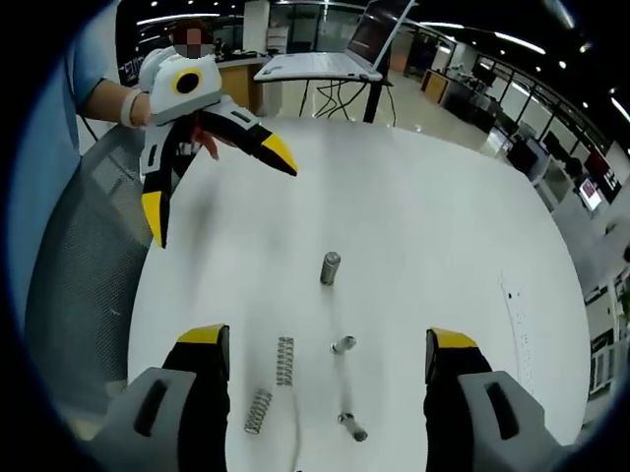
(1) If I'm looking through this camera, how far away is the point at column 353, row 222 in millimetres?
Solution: The point at column 353, row 222 has a depth from the camera of 289 mm.
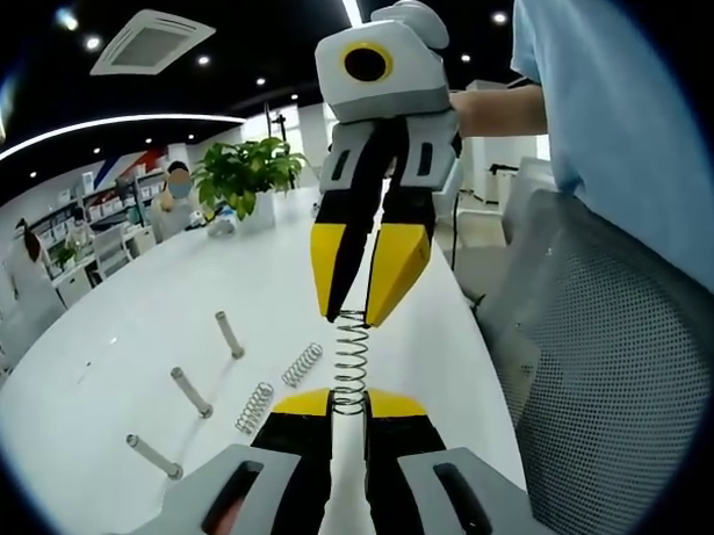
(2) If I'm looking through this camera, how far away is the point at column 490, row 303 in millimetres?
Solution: The point at column 490, row 303 has a depth from the camera of 254 mm.
